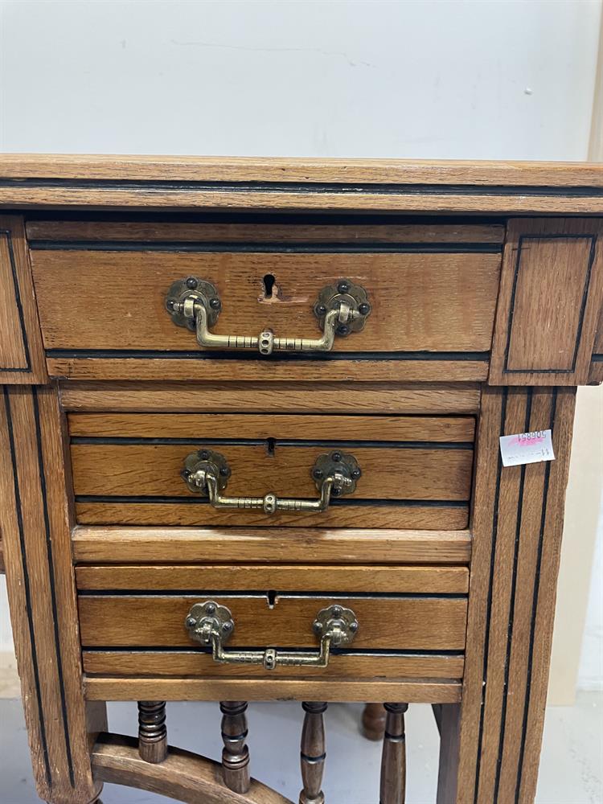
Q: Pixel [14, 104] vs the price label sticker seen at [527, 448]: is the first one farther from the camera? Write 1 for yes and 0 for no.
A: 1
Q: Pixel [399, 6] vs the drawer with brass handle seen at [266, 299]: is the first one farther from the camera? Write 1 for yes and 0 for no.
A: 1
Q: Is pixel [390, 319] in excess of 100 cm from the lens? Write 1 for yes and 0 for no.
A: 0
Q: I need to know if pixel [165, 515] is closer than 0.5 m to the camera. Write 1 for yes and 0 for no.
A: 0
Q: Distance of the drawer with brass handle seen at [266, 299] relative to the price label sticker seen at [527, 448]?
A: 22.5 cm
